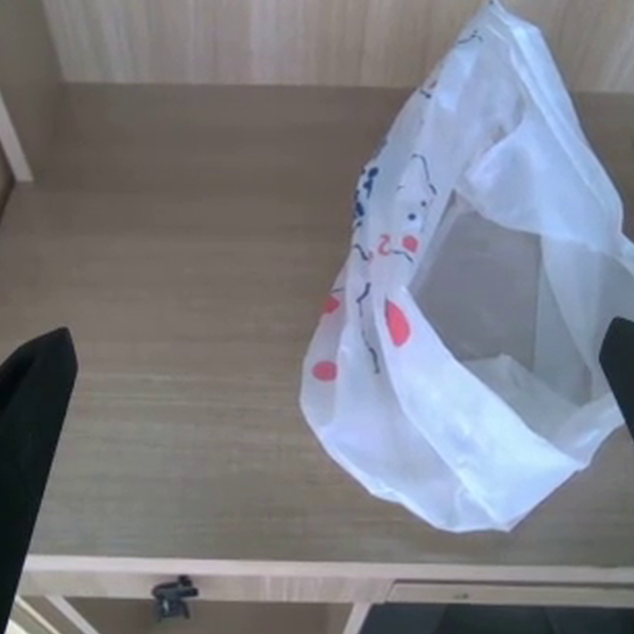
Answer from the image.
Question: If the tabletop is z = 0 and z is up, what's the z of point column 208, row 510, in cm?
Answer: It's 0.0 cm up.

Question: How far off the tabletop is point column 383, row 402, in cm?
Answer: Its height is 5.0 cm.

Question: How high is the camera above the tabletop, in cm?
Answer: It's 40.1 cm up.

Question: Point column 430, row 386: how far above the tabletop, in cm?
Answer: Its height is 8.5 cm.

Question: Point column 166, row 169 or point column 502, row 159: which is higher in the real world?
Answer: Point column 502, row 159 is higher.

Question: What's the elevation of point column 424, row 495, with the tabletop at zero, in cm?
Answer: Its height is 3.5 cm.

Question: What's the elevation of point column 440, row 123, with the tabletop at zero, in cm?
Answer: Its height is 13.1 cm.

